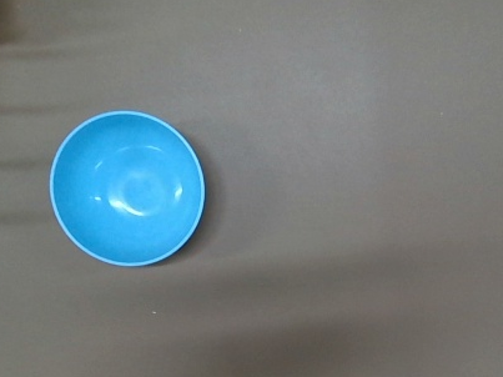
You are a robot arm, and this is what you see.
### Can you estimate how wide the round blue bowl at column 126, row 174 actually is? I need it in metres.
0.133

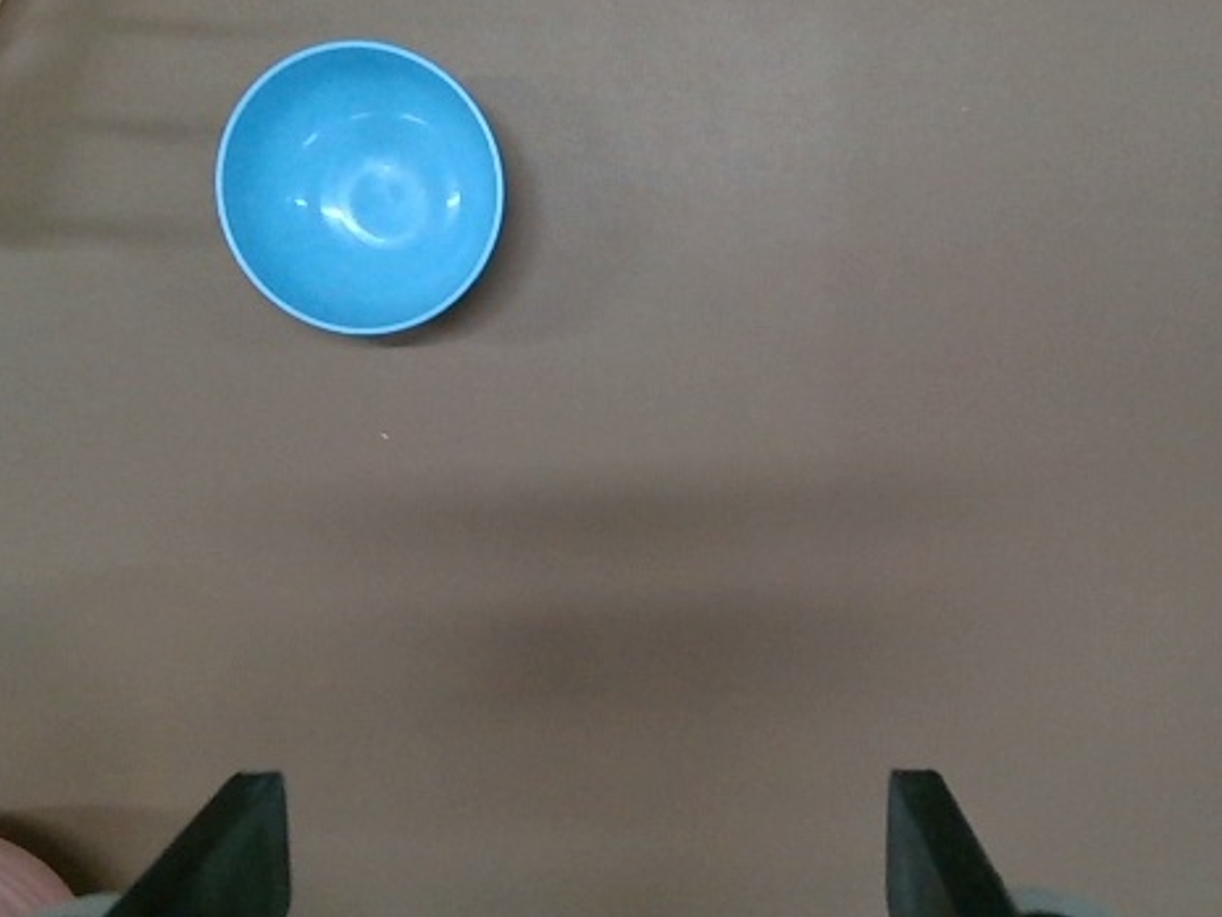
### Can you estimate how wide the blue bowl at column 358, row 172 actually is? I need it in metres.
0.133

